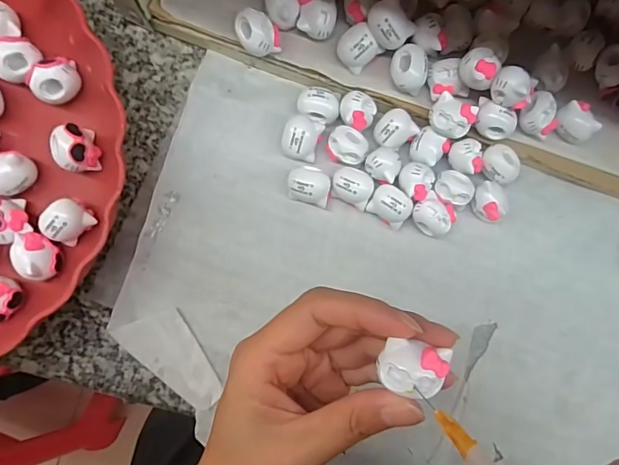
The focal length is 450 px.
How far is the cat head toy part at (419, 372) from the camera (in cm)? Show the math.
Edge pixels: (377, 358), (448, 375)
Actual size ≈ 2.6 cm
Size in pixels = √((448 − 377)² + (375 − 358)²) = 73 px
Depth = focal length × actual size / size in pixels = 450 × 2.6 / 73 = 16.0 cm
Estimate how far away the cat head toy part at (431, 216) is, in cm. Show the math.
Edge pixels: (416, 202), (450, 229)
Actual size ≈ 2.7 cm
Size in pixels = √((450 − 416)² + (229 − 202)²) = 43 px
Depth = focal length × actual size / size in pixels = 450 × 2.7 / 43 = 28.3 cm
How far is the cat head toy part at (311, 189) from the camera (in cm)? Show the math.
Edge pixels: (287, 185), (331, 185)
Actual size ≈ 2.7 cm
Size in pixels = 331 − 287 = 44 px
Depth = focal length × actual size / size in pixels = 450 × 2.7 / 44 = 27.6 cm
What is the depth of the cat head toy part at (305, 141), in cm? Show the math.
Edge pixels: (307, 115), (293, 159)
Actual size ≈ 2.8 cm
Size in pixels = √((307 − 293)² + (159 − 115)²) = 46 px
Depth = focal length × actual size / size in pixels = 450 × 2.8 / 46 = 27.4 cm
